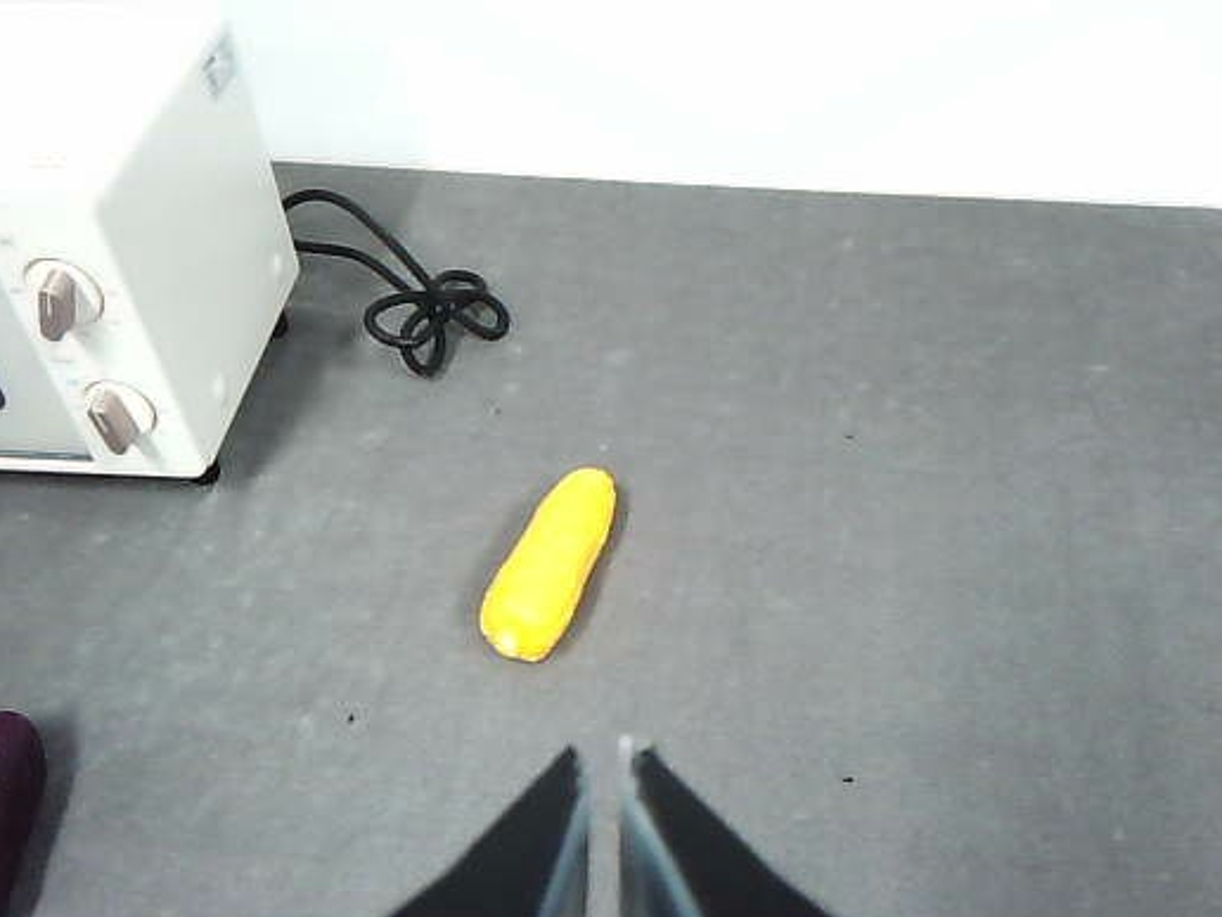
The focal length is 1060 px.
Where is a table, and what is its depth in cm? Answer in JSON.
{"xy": [976, 475], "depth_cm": 64.3}
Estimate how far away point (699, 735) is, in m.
0.53
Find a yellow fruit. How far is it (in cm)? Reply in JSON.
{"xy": [552, 562], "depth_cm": 55.2}
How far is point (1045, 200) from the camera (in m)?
0.84
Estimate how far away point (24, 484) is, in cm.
64.1
